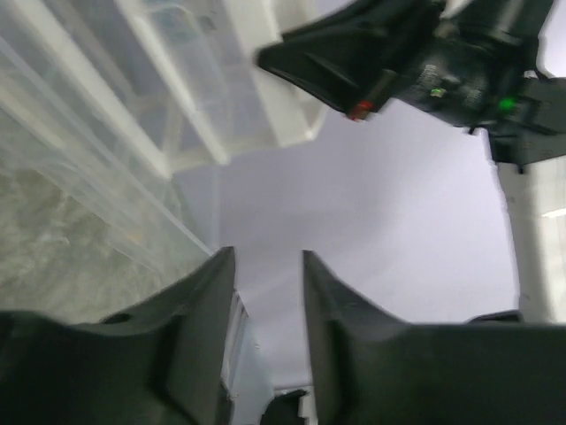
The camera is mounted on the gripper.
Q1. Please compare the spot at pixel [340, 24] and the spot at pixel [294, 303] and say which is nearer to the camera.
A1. the spot at pixel [340, 24]

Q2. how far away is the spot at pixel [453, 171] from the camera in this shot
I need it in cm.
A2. 55.5 cm

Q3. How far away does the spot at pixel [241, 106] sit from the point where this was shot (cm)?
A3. 31.8 cm

